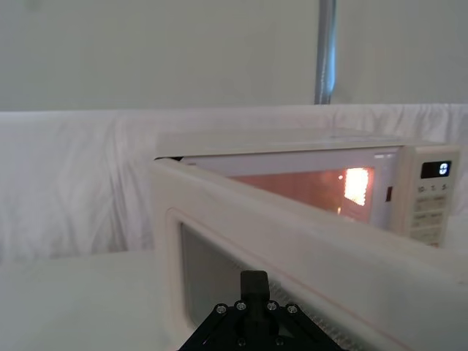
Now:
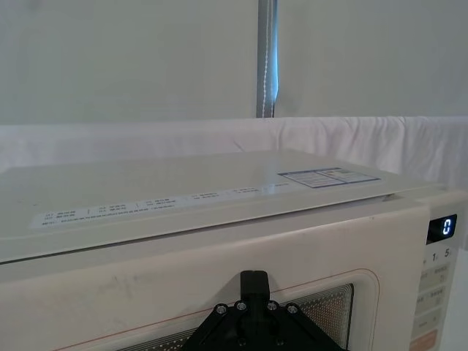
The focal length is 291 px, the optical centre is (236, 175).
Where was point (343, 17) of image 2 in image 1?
[396, 16]
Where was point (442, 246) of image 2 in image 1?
[439, 181]
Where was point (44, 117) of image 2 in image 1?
[156, 105]
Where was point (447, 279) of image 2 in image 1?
[445, 207]
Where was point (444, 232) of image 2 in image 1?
[441, 172]
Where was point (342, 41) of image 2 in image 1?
[395, 38]
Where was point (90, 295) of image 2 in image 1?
[242, 169]
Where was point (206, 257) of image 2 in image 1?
[292, 159]
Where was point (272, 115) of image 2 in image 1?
[328, 103]
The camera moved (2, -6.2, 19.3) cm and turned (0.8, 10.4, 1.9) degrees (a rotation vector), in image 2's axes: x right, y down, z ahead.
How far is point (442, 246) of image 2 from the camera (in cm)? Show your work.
Same point in image 1: (439, 181)
Lens distortion: small
With the camera's turn undone = (439, 181) rotated by (-0.8, -10.4, -1.9) degrees = (369, 179)
Shift in x = 369 − 442 = -73 px
Pixels from centre = 369 − 236 = 133 px
Depth = (focal length × move right − pixels from centre × move ahead) / shift = (291 × 2 − 133 × 19.3) / (-73) = (582 − 2566.9) / (-73) = -1984.9 / (-73) = 27.2 cm
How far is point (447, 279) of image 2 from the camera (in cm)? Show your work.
Same point in image 1: (445, 207)
Lens distortion: small
With the camera's turn undone = (445, 207) rotated by (-0.8, -10.4, -1.9) degrees = (375, 202)
Shift in y = 202 − 279 = -77 px
Pixels from centre = 202 − 175 = 27 px
Depth = (focal length × move down − pixels from centre × move ahead) / shift = (291 × (-6.2) − 27 × 19.3) / (-77) = (-1804.2 − 521.1) / (-77) = -2325.3 / (-77) = 30.2 cm
